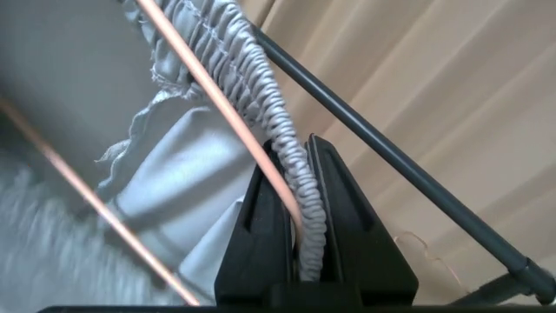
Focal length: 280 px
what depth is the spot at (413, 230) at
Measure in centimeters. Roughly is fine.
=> 61
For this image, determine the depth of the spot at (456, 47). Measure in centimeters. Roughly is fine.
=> 44
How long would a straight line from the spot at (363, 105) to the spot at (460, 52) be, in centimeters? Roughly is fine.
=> 17
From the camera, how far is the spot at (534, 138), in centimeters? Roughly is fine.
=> 44
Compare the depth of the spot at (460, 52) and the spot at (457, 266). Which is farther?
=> spot at (457, 266)
